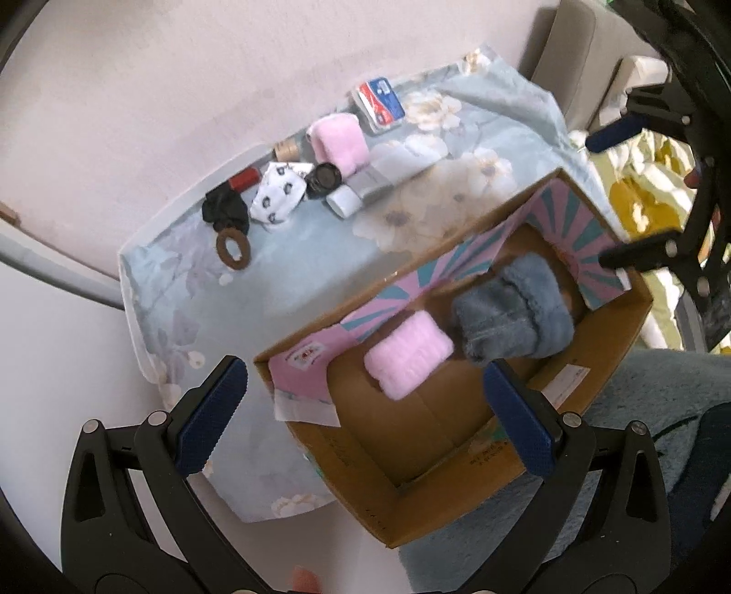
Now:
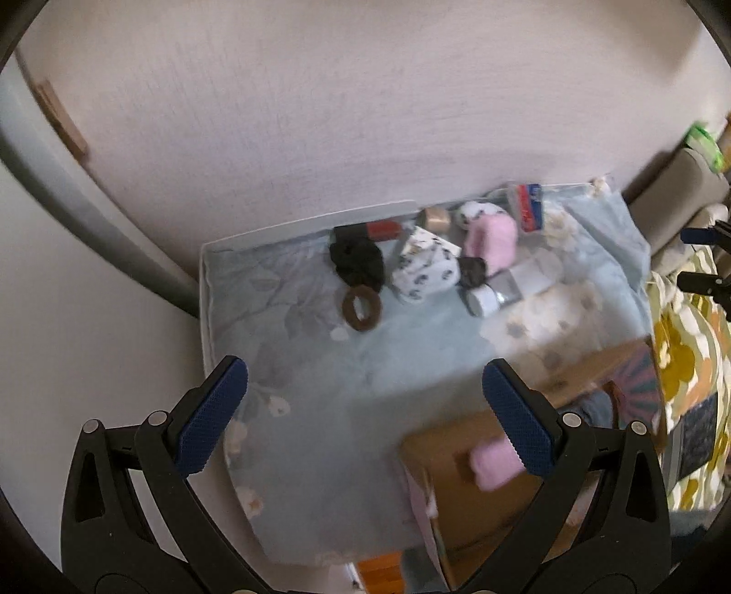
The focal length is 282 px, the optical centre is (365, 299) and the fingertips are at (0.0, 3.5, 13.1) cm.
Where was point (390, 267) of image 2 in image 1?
[249, 205]
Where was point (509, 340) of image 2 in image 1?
[391, 230]
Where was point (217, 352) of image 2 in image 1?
[144, 331]
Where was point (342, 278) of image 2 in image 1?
[216, 230]
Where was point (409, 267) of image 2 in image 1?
[257, 196]
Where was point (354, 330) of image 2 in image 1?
[236, 271]
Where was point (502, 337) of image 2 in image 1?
[382, 230]
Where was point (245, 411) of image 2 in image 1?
[176, 374]
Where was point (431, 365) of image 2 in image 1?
[309, 279]
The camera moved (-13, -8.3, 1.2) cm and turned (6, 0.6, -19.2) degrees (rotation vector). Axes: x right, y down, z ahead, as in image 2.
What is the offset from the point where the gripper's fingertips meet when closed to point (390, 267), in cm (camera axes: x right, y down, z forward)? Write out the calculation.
Match in image 1: (249, 205)
Lens distortion: noticeable, but triangulation still works here
With the camera's turn undone = (249, 205) rotated by (-6, -0.6, 19.2) degrees = (281, 204)
Parallax in x = 281 − 390 = -109 px
Pixels from centre = 281 − 365 = -84 px
Depth = (focal length × move right − pixels from centre × move ahead) / parallax = (282 × (-13) − (-84) × 1.2) / (-109) = (-3666 − (-100.8)) / (-109) = -3565.2 / (-109) = 32.7 cm
Right of the camera = (x − centre x) × depth / focal length = (390 − 365) × 32.7 / 282 = 2.9 cm
Down from the camera = (y − centre y) × depth / focal length = (267 − 299) × 32.7 / 282 = -3.7 cm
Offset = (right, down, depth) − fingertips = (2.9, -3.7, 32.7) − (0.0, 3.5, 13.1) = (2.9, -7.2, 19.6) cm
If I closed now, would that point be between the fingertips? no
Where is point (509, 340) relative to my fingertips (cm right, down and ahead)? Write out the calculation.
Match in image 1: (391, 230)
Lens distortion: too large to triangulate
Depth by eye ≈ 31.0 cm
Right of the camera ≈ 17.5 cm
Down from the camera ≈ 4.9 cm
Offset = (right, down, depth) − fingertips = (17.5, 4.9, 31.0) − (0.0, 3.5, 13.1) = (17.5, 1.4, 17.9) cm
If I closed now, would that point be between the fingertips? no
